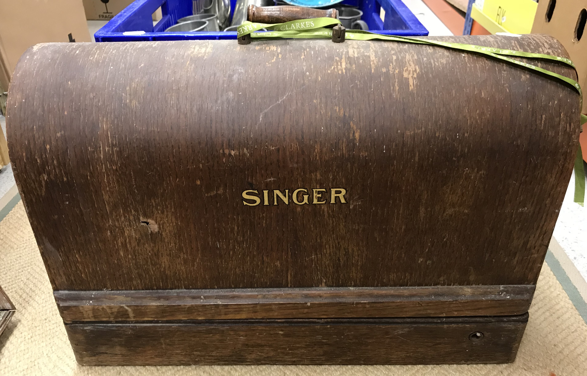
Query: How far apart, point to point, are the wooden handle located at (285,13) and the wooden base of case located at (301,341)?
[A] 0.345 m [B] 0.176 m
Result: A
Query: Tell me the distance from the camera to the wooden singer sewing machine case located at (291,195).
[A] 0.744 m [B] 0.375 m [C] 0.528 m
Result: C
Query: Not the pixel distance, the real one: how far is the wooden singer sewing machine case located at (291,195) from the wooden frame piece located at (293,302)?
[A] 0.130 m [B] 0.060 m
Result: A
